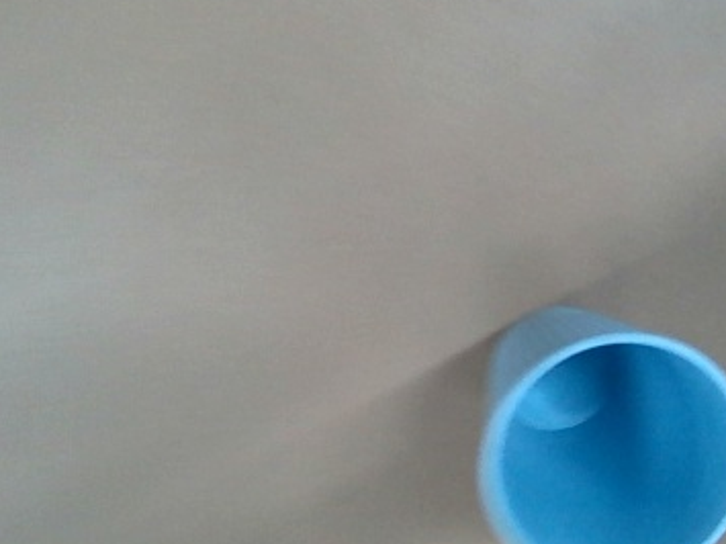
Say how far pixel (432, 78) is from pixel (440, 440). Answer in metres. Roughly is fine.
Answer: 0.15 m
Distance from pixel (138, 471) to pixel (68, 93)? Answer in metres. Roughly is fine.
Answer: 0.16 m
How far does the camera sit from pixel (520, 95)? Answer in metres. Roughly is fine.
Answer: 0.32 m
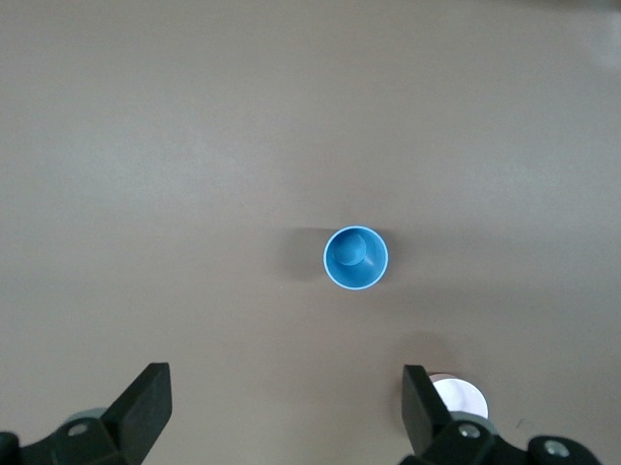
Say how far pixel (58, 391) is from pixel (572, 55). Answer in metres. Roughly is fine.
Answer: 0.96 m
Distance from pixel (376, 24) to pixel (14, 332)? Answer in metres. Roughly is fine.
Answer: 0.74 m
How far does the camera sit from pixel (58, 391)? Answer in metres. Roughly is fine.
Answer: 0.62 m
